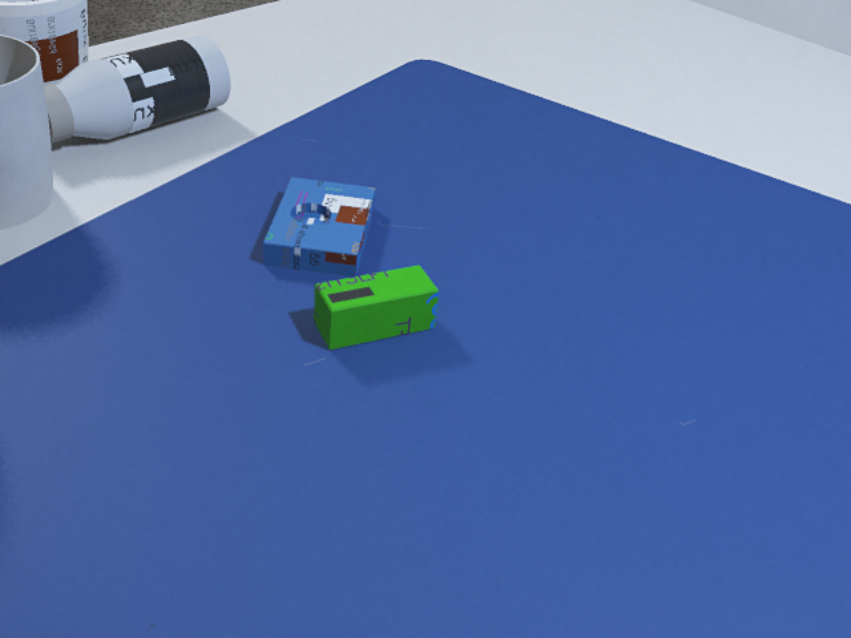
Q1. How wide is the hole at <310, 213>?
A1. 21 millimetres.

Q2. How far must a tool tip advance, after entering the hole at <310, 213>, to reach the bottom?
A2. 6 millimetres.

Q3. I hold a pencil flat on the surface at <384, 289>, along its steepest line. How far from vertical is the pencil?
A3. 90 deg.

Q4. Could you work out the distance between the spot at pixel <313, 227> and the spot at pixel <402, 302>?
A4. 80 millimetres.

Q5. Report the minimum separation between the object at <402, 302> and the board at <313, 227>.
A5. 29 millimetres.

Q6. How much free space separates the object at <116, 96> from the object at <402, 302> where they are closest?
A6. 193 millimetres.

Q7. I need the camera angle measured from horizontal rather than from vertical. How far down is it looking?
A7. 37 deg.

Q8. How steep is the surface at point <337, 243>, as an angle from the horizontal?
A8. 0 deg.

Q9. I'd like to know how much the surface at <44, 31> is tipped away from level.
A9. 86 deg.

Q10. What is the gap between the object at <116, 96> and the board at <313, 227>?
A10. 99 millimetres.

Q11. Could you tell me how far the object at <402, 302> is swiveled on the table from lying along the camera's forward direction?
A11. 62 deg.

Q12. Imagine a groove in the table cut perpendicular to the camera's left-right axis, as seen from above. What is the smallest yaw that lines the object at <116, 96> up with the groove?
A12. 41 deg.

